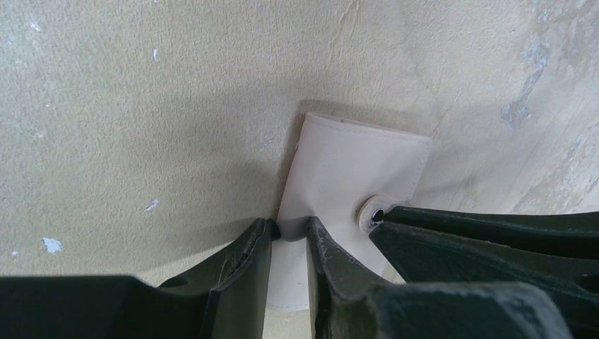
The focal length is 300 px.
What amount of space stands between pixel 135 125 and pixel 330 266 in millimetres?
85

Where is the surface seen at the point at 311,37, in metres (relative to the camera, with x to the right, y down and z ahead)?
(0.003, -0.056, 0.125)

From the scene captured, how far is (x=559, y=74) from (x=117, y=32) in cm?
27.1

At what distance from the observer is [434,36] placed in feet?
0.500

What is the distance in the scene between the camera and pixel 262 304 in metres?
0.114

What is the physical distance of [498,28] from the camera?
17.0 centimetres

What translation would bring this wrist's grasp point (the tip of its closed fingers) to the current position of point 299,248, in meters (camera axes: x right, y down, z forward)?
(0.005, 0.015, 0.012)

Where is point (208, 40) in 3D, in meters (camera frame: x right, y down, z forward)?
(-0.035, -0.048, 0.109)

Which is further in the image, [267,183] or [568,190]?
[568,190]

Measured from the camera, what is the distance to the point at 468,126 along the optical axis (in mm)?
192

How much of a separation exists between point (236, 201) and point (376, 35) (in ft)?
0.326

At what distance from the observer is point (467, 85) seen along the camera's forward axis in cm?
17.7

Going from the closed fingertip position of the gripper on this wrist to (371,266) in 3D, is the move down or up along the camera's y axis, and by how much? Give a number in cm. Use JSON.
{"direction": "down", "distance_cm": 3.3}

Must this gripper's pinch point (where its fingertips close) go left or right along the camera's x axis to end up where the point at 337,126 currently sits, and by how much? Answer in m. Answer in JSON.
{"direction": "right", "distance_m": 0.023}

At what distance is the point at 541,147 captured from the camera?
0.800 feet

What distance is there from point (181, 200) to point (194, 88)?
0.154 feet

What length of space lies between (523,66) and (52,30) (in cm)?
24.1

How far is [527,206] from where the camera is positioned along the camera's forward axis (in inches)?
10.76

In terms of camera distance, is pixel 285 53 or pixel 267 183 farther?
pixel 267 183

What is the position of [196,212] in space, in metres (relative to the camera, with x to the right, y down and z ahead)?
(-0.047, 0.018, 0.133)

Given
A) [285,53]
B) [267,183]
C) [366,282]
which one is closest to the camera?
[366,282]

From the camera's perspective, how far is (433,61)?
159 millimetres

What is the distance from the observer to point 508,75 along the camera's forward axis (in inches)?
7.49

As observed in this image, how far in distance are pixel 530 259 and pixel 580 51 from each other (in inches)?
7.65

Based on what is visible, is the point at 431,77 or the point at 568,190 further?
the point at 568,190

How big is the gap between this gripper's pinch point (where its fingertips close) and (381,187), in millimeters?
54

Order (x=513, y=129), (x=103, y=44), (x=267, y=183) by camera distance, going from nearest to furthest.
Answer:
(x=103, y=44)
(x=267, y=183)
(x=513, y=129)
